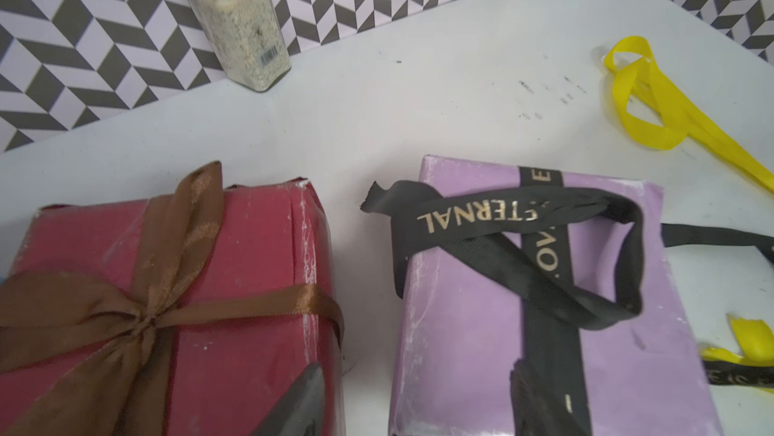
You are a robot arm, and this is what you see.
Operator: Is it true that the yellow ribbon at column 639, row 79 is closer to the camera than the brown satin ribbon at column 47, row 314?
Robot: no
Operator: Which vertical edge of the picture, right or left, is furthest from the brown satin ribbon at column 47, row 314?
Robot: right
Operator: Which way, left or right in the image, would the brown satin ribbon at column 47, row 314 be shoved if the yellow ribbon at column 639, row 79 were pushed straight into it?
Robot: left
Operator: If the robot turned its wrist camera as little as possible so that the dark red box at column 239, row 363 ended up dead centre, would it turn right or left?
Robot: left
Operator: For an observer way out past the brown satin ribbon at column 47, row 314 and the yellow ribbon at column 639, row 79, facing the camera, which would be the background object, the yellow ribbon at column 639, row 79 or the brown satin ribbon at column 47, row 314?
Robot: the brown satin ribbon
Operator: Which of the yellow ribbon at column 639, row 79 or the brown satin ribbon at column 47, row 314 leaves more empty space between itself and the bottom of the image?
Robot: the yellow ribbon
